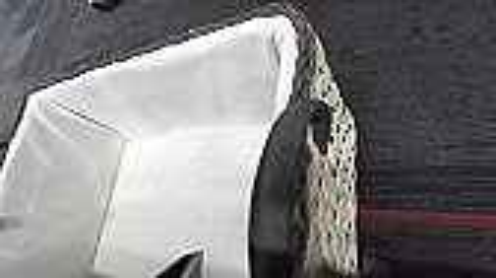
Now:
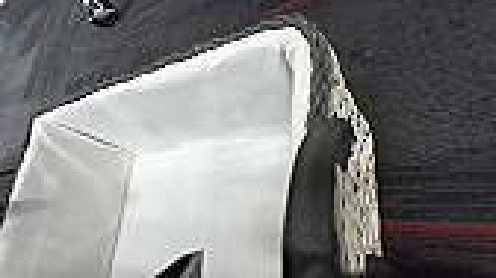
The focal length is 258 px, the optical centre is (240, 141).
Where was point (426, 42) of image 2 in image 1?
[413, 44]
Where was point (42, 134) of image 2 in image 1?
[36, 110]
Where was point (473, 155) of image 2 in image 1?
[448, 151]
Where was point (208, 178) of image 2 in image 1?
[197, 164]
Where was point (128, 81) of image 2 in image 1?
[125, 60]
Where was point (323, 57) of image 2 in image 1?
[308, 45]
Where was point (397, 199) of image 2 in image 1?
[374, 190]
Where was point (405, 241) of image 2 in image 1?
[379, 228]
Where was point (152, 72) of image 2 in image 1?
[148, 52]
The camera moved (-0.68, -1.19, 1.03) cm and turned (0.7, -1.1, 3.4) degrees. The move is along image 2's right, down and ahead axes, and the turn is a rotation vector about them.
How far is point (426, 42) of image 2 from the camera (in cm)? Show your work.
Same point in image 1: (413, 44)
Lens distortion: small
With the camera's turn undone = (413, 44) rotated by (-0.7, 1.1, -3.4) degrees = (413, 36)
Shift in x = 413 - 426 = -13 px
Pixels from centre = 413 - 240 = 173 px
Depth = (focal length * move right - pixels from centre * move ahead) / shift = (258 * (-0.68) - 173 * 1.03) / (-13) = (-175.44 - 178.19) / (-13) = -353.63 / (-13) = 27.2 cm
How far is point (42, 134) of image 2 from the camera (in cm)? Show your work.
Same point in image 1: (36, 110)
Lens distortion: small
With the camera's turn undone = (36, 110) rotated by (-0.7, 1.1, -3.4) degrees = (43, 125)
Shift in y = 125 - 134 = -9 px, too small to triangulate
Estimated depth ~ 33.3 cm
